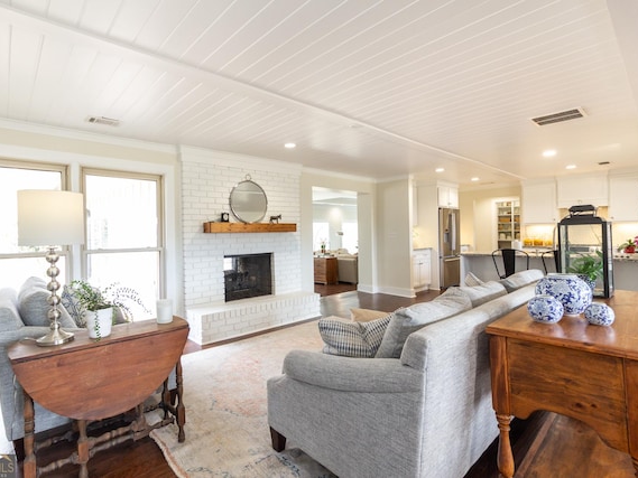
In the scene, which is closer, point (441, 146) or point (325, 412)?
point (325, 412)

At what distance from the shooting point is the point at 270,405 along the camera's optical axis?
1.90m

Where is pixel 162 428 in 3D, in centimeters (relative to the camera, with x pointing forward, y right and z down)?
(216, -104, 126)

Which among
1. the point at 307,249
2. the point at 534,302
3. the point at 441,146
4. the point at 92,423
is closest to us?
the point at 534,302

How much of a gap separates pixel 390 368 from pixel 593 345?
0.74 metres

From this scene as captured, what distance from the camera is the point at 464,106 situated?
3044mm

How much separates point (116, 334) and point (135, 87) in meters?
1.79

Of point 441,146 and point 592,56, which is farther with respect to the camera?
point 441,146

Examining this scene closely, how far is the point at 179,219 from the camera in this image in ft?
13.5

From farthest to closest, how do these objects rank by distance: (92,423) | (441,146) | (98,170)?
(441,146)
(98,170)
(92,423)

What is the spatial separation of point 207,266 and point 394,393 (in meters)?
3.46

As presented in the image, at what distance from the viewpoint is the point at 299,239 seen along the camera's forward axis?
5389 millimetres

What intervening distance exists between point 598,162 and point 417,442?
6.46 m

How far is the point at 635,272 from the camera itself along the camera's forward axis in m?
4.63

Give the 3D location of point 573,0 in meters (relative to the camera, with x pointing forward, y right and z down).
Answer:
(1.67, 1.22, -1.15)

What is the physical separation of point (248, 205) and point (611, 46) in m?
3.88

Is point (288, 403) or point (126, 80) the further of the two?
point (126, 80)

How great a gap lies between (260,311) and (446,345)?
3323 millimetres

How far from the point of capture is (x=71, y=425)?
80.8 inches

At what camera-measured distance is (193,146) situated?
13.4 ft

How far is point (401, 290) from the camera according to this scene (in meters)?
6.69

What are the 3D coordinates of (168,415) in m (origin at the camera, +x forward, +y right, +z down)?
(2.19, -1.01, 1.19)

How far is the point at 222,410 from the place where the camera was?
239cm
